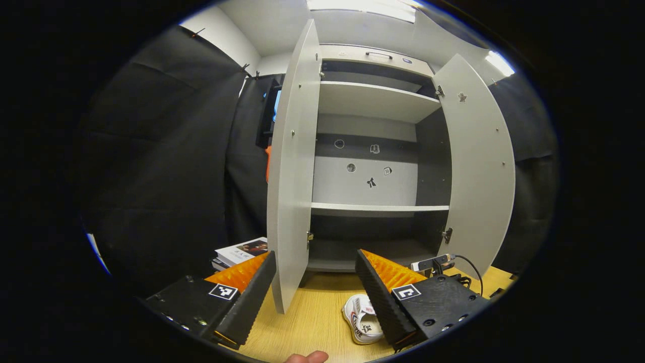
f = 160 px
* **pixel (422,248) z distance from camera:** 20.0 inches.
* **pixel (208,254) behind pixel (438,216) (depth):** 5.8 inches.
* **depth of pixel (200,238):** 23.7 inches.
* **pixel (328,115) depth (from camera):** 27.0 inches.
